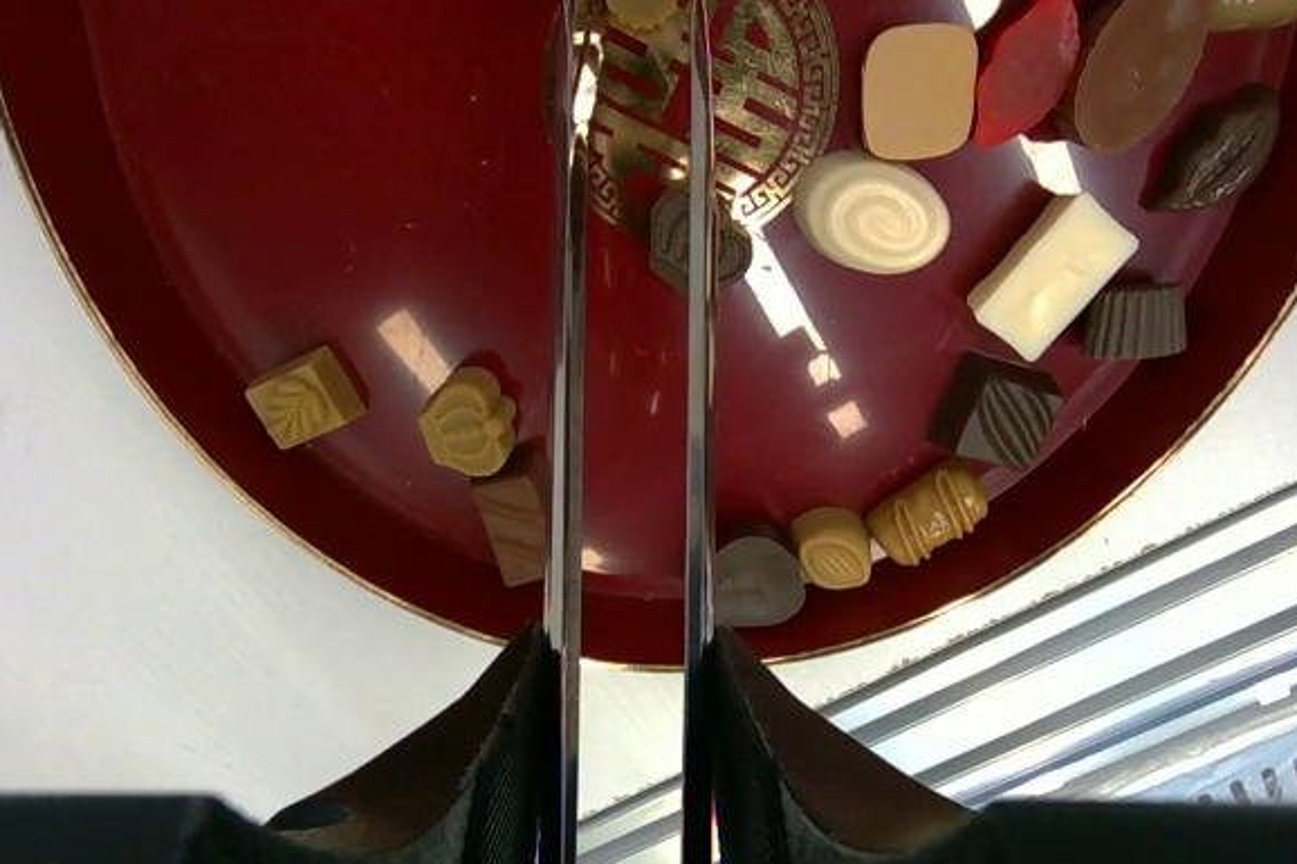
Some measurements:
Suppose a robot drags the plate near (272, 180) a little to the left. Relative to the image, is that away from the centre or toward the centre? away from the centre
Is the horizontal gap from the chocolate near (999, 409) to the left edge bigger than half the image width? yes
